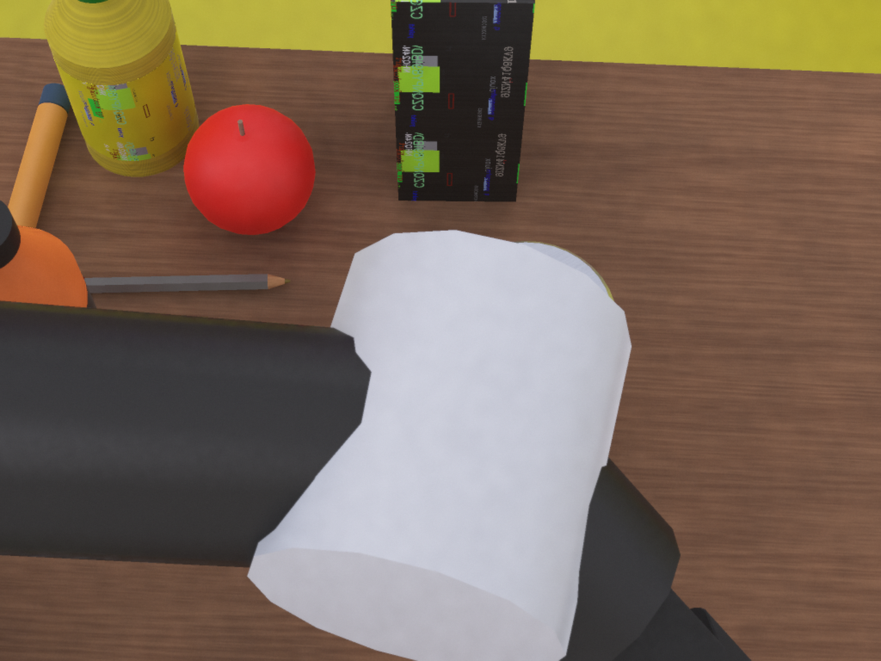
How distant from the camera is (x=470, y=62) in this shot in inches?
25.23

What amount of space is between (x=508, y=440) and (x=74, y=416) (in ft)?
0.391

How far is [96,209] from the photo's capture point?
29.16 inches

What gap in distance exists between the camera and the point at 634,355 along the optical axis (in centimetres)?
70.0

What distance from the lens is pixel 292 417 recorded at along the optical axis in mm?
383

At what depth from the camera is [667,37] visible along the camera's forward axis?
1605 millimetres

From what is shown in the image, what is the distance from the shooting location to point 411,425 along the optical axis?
38.0cm

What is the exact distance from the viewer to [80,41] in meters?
0.665

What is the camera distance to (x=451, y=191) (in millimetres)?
735

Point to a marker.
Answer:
[40, 156]

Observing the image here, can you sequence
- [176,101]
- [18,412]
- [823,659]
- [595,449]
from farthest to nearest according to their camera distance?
1. [176,101]
2. [823,659]
3. [595,449]
4. [18,412]

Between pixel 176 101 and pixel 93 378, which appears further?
pixel 176 101

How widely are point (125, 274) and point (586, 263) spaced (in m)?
0.265

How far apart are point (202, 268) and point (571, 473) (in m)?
0.374

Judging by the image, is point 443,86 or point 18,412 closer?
point 18,412

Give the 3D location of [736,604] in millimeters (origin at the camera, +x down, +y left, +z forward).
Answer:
(128, -138, 638)

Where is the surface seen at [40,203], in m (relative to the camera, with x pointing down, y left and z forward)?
(-0.068, 0.213, 0.732)

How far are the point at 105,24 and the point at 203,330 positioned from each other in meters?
0.315
